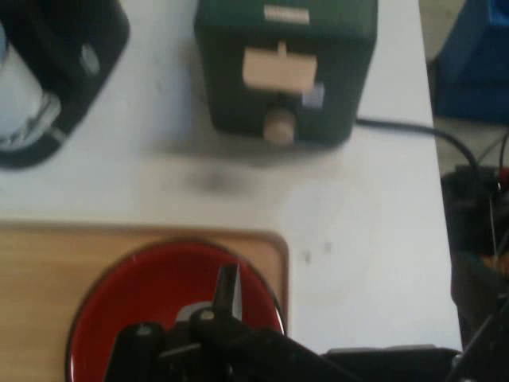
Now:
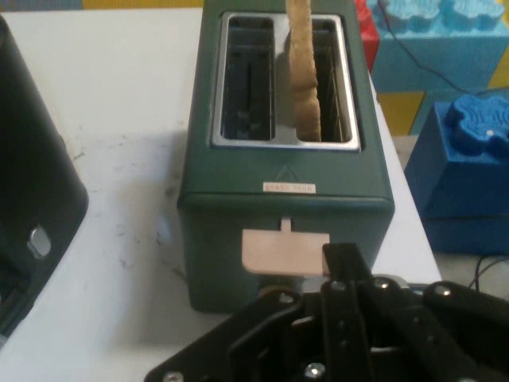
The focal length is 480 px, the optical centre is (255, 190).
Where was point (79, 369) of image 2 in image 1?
[124, 165]
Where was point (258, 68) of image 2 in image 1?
out of view
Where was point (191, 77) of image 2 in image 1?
out of view
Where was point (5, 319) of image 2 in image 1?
[66, 122]
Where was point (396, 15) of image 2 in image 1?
out of view
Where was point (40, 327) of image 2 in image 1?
[93, 131]
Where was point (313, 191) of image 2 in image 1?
[307, 19]
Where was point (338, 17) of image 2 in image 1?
out of view
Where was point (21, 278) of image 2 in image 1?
[77, 90]
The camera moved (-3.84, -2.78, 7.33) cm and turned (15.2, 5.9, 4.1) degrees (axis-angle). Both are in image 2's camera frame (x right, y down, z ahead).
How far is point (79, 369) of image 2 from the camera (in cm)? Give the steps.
In image 1: (124, 165)
Lens distortion: small
Without the rotation = (124, 165) rotated by (-15.2, -5.9, -4.1) degrees = (68, 307)
Disparity in y = 307 - 369 = -62 px
Pixels from centre = 307 - 190 = 117 px
Depth = (focal length * move down - pixels from centre * move ahead) / disparity = (480 * (-2.78) - 117 * 7.33) / (-62) = (-1334.4 - 857.61) / (-62) = -2192.01 / (-62) = 35.4 cm
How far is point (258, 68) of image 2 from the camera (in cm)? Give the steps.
In image 1: out of view, so can't triangulate
Estimated depth ~ 41.1 cm
